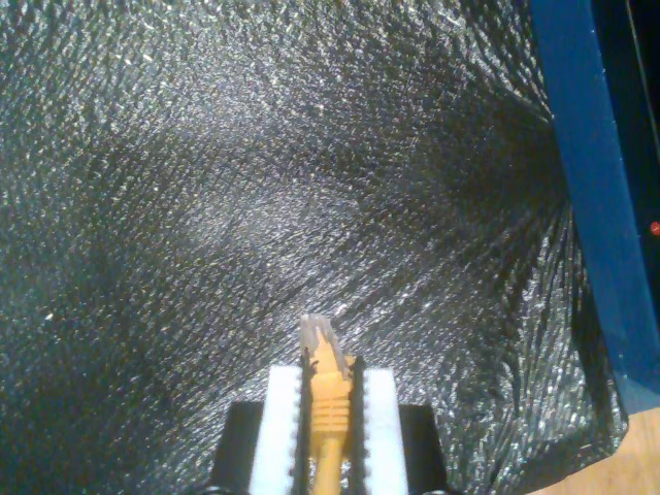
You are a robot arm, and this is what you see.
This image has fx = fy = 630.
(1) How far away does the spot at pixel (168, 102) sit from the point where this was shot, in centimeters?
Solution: 41.3 cm
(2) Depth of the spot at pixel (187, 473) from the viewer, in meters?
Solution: 0.404 m
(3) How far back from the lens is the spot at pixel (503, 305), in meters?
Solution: 0.449 m
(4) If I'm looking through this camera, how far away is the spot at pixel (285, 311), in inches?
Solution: 16.5 in
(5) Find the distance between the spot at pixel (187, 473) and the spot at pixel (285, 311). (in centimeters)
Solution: 11.9 cm
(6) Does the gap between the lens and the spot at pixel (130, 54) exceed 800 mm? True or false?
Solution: false
